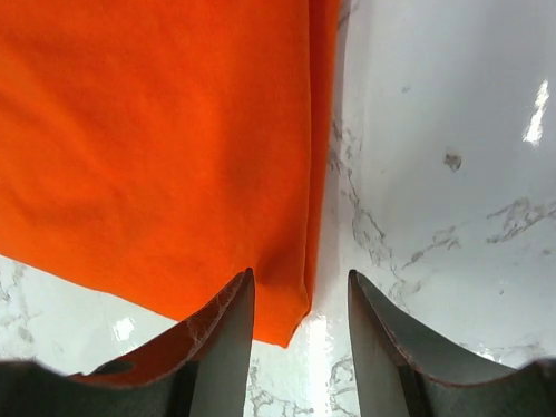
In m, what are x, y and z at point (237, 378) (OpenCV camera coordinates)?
(-0.010, 0.044, 0.112)

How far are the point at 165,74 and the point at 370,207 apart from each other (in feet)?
0.280

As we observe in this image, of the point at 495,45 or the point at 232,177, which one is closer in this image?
the point at 495,45

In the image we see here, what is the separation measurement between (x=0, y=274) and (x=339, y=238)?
0.222 m

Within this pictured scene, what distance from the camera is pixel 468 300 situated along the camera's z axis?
5.99 inches

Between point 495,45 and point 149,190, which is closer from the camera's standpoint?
point 495,45

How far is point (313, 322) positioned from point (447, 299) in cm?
5.8

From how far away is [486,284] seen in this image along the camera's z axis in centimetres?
14.7

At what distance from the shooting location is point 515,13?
0.113 metres

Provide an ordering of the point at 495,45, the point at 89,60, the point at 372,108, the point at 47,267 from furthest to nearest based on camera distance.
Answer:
1. the point at 47,267
2. the point at 89,60
3. the point at 372,108
4. the point at 495,45

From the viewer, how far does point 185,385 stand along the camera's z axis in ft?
0.217

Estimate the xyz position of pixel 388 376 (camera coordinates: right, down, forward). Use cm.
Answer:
(2.0, 3.1, 7.7)

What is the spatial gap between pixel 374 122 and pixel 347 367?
0.109m

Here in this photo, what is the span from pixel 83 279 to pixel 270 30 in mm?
148

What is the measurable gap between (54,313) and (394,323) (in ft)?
0.777

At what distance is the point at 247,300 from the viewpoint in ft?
0.429

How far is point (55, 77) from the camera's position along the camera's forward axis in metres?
0.170

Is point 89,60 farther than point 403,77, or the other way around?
point 89,60

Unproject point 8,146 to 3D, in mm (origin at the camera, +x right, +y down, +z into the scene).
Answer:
(-116, -27, 194)

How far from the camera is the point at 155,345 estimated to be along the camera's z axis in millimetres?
89

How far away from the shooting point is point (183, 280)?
0.186 metres

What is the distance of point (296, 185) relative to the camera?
0.495ft

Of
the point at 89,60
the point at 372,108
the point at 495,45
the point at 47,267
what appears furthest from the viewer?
the point at 47,267
